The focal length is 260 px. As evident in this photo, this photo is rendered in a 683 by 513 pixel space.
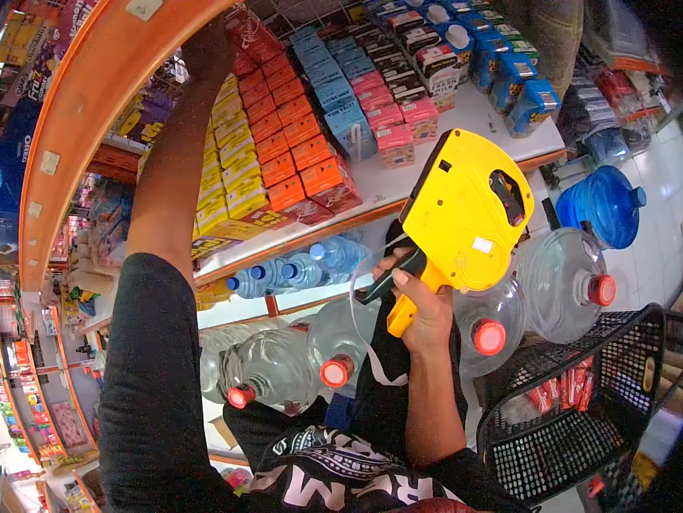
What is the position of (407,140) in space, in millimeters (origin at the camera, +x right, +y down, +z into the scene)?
(91, -155, 320)

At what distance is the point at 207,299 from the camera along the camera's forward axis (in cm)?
84.0

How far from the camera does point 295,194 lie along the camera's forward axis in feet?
1.085

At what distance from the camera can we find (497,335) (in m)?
0.356

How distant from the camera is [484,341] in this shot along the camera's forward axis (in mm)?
364

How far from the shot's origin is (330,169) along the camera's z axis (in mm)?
316

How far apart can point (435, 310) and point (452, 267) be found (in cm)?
4.7

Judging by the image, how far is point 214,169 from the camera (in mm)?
368

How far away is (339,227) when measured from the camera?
0.461 m

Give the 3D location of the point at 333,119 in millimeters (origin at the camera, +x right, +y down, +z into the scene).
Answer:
(-7, -183, 316)

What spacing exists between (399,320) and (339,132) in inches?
9.61

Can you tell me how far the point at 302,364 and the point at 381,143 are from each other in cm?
60.1

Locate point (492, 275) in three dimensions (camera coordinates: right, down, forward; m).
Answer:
(0.160, 0.019, 0.242)

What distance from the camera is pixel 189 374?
18.1cm

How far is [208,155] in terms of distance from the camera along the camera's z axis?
1.225 ft
